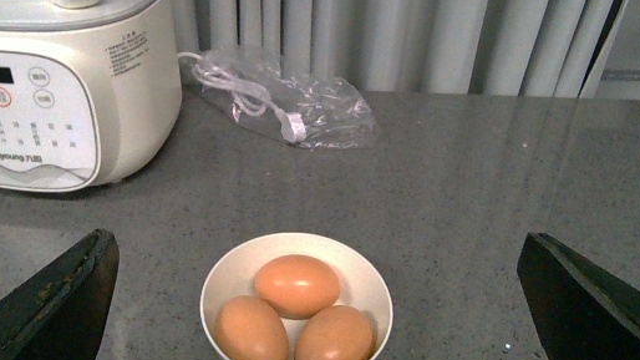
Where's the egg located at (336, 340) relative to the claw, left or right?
The answer is right.
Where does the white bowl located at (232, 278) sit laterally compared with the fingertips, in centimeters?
Estimate: 3.4cm left.
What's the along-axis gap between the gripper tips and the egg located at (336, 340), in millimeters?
110mm in the pointing direction.
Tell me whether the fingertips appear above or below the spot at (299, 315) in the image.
The fingertips appear above the spot at (299, 315) in the image.
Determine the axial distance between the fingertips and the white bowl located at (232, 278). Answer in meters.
0.167m more.
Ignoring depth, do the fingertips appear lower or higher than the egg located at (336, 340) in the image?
The fingertips are higher in the image.
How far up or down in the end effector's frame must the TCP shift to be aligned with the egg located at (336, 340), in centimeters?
It's 17.4cm down.
